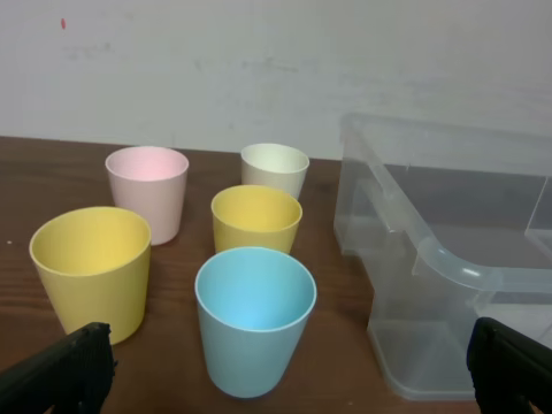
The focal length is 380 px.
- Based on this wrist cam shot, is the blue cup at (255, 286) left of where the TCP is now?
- yes
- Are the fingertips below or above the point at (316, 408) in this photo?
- above
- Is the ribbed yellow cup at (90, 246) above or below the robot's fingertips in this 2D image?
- above
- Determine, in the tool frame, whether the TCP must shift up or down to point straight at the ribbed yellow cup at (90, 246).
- down
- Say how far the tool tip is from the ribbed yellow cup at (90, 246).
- approx. 24.6 cm
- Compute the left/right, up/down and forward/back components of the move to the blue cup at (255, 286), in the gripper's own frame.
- 2.0 cm to the left / 10.2 cm down / 15.2 cm forward
